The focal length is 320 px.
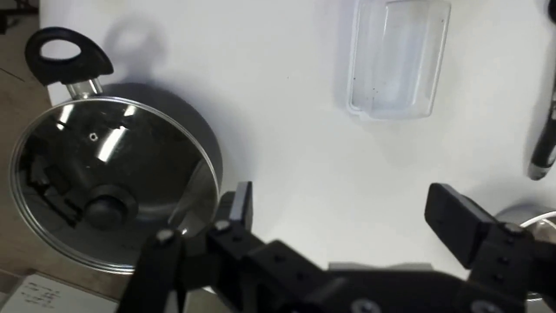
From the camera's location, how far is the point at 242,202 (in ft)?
0.437

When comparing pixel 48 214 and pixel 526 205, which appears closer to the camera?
pixel 48 214

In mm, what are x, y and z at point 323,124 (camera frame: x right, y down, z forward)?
(67, -51, 487)

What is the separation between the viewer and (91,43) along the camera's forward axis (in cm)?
32.9

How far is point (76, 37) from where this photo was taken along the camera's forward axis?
0.321 m

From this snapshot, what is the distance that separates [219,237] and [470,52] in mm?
481

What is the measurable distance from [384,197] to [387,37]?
26.0 cm

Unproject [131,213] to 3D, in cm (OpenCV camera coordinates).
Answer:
(-18.5, 7.0, 39.9)

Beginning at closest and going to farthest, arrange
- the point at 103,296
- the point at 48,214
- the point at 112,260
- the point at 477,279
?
the point at 477,279
the point at 48,214
the point at 112,260
the point at 103,296

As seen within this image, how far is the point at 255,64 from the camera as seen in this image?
44.5 cm

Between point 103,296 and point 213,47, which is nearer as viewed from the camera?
point 213,47

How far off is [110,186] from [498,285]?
1.361 feet

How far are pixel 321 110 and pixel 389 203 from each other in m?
0.211

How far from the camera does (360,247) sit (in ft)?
1.945

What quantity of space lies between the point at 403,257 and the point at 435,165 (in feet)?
0.647

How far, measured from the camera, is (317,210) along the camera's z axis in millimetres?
555

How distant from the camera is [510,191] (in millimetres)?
551

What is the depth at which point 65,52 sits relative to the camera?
0.432 metres

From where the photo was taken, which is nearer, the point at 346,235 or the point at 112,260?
the point at 112,260

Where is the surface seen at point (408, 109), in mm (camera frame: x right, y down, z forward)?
(194, -73, 479)

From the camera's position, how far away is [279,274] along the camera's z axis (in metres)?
0.086

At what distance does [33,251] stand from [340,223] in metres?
1.811

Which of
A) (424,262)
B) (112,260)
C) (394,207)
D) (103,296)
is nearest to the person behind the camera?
(112,260)
